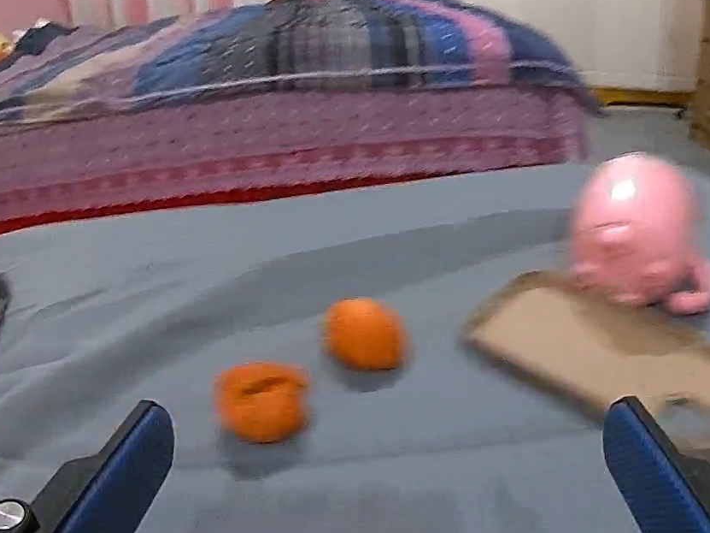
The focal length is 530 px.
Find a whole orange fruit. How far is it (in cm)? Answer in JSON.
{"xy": [364, 334], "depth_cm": 25.4}
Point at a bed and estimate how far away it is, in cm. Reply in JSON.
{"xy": [231, 98], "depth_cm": 106.0}
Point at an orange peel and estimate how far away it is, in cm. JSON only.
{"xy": [261, 401], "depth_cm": 21.5}
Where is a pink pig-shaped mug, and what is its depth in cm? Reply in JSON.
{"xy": [637, 235], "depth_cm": 25.8}
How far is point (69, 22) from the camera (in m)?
2.61
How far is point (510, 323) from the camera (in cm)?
28.1
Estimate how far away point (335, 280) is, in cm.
30.9
